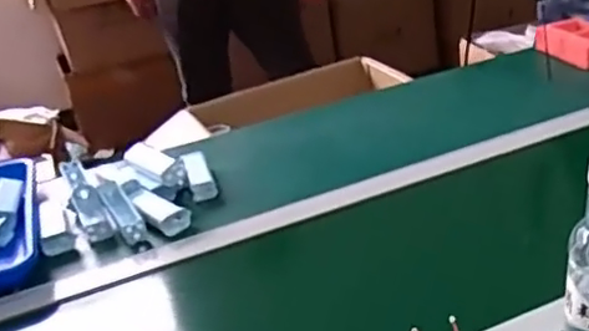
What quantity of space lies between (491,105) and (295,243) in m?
0.514

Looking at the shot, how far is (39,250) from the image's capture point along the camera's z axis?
90.6cm

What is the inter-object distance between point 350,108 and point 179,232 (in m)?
0.437

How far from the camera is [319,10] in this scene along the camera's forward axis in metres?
2.095

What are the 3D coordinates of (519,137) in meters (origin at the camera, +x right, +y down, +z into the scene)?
(0.321, -0.041, 0.988)

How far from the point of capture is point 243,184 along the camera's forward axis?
1.042 metres

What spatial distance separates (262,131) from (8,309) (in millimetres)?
482

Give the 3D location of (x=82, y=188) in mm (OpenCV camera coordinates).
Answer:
(-258, 32, 957)

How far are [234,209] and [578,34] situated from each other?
2.223ft

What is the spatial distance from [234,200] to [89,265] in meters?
0.201

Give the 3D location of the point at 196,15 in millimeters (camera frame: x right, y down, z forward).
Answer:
(-249, -396, 2029)

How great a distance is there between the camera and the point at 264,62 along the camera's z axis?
212.9 centimetres

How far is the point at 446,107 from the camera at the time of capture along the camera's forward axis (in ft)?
3.877

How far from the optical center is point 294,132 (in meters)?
1.200

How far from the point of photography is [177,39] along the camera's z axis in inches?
81.07

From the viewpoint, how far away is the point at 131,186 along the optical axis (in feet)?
3.240

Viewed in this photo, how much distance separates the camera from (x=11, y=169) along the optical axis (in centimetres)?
107.1

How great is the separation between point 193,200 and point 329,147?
0.256 meters
